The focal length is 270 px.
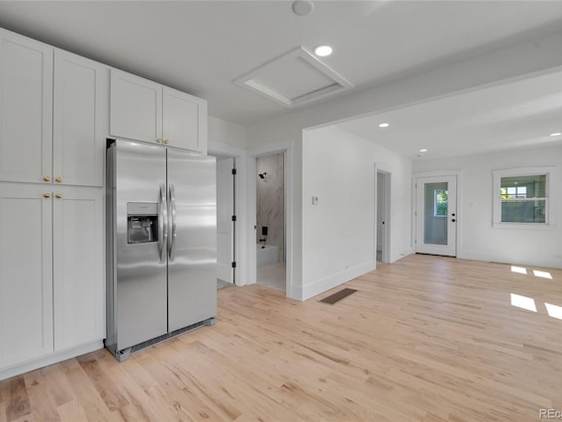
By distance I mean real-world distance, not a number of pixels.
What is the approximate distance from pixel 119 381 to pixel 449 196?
24.3ft

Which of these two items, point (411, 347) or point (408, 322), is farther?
point (408, 322)

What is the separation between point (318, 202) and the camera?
388 cm

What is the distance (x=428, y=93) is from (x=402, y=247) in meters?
4.87

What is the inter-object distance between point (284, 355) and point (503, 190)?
659 cm

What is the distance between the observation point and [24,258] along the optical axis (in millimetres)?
1978

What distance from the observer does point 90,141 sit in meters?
2.28

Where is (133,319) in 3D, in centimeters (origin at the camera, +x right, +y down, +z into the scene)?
(-125, 92, 231)

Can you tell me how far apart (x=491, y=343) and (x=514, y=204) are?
507cm

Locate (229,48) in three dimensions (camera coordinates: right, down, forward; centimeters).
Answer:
(-43, -136, 225)

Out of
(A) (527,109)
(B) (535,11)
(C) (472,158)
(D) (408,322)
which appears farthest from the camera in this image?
(C) (472,158)

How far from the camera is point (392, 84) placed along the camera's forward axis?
9.07ft

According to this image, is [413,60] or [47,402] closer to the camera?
[47,402]

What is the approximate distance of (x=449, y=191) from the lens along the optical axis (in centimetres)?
670

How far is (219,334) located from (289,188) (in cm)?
200

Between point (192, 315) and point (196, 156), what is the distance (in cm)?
160

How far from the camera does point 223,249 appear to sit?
4.50 meters

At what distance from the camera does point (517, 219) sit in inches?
234

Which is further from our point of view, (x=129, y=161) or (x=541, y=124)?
(x=541, y=124)

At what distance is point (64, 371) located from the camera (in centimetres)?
210

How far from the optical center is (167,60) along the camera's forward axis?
8.06ft

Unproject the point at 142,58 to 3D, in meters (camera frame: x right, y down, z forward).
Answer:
(-1.24, -1.36, 2.43)

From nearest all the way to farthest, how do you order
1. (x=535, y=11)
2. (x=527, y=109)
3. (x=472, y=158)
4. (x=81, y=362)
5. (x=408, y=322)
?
(x=535, y=11)
(x=81, y=362)
(x=408, y=322)
(x=527, y=109)
(x=472, y=158)
